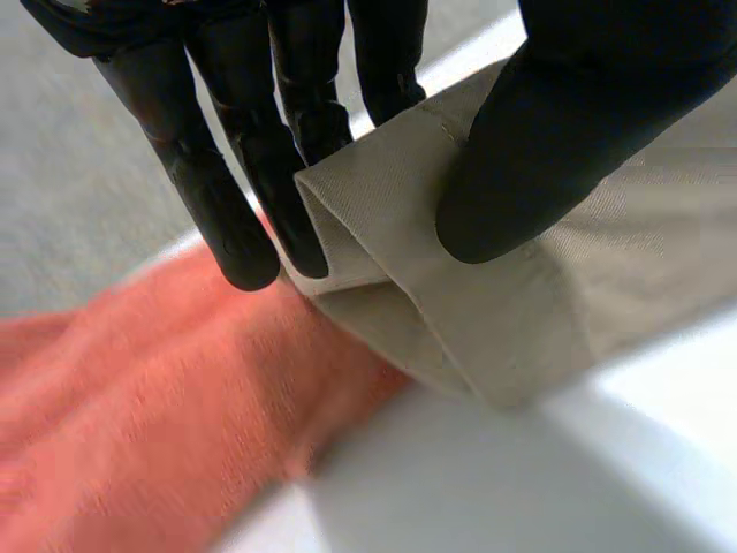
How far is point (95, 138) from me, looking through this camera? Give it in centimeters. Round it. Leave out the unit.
53
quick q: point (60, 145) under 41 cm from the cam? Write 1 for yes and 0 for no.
0
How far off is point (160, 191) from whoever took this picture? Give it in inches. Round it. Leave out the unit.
22
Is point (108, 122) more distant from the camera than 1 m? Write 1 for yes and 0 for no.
0
